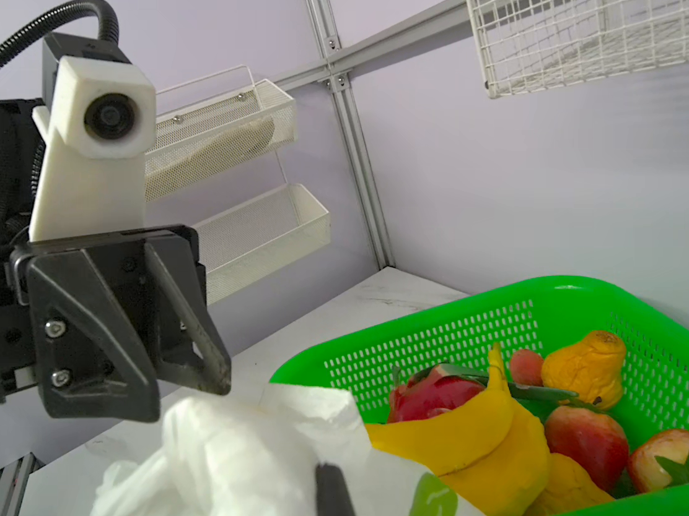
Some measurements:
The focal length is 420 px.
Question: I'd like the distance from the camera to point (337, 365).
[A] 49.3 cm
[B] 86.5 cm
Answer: A

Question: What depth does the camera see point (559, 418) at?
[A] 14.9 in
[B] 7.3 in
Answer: A

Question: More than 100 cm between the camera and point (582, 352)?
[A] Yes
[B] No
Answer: B

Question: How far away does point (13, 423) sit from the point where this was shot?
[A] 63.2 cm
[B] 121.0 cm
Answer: A

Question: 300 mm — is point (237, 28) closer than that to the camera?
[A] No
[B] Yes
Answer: A

